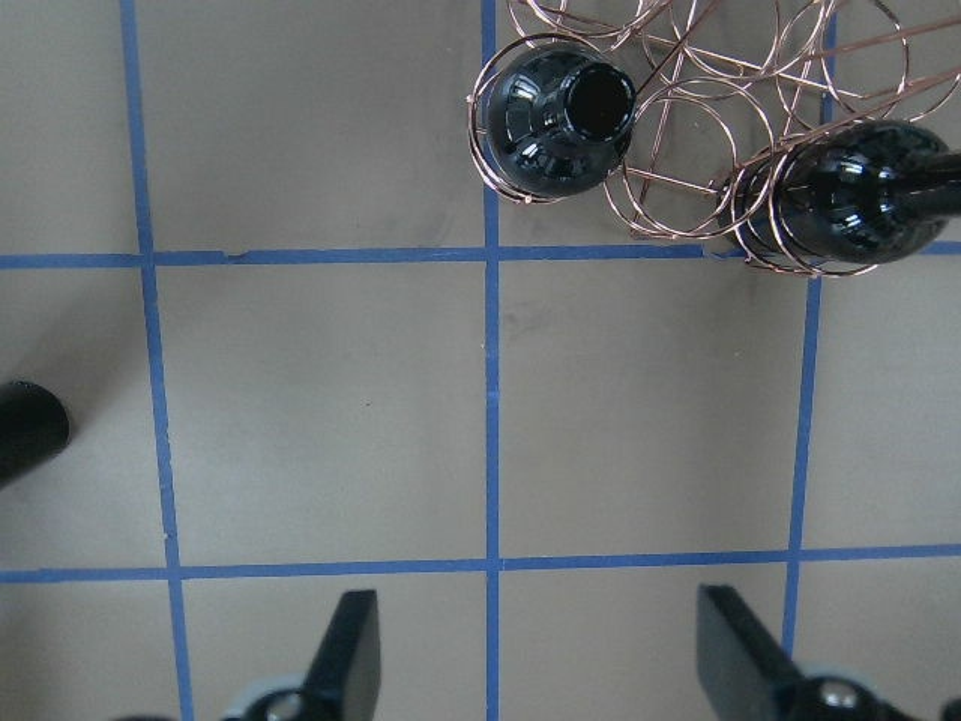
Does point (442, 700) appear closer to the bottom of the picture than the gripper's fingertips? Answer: yes
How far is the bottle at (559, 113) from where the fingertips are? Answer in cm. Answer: 17.1 cm
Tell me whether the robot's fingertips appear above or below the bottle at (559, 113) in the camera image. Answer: below
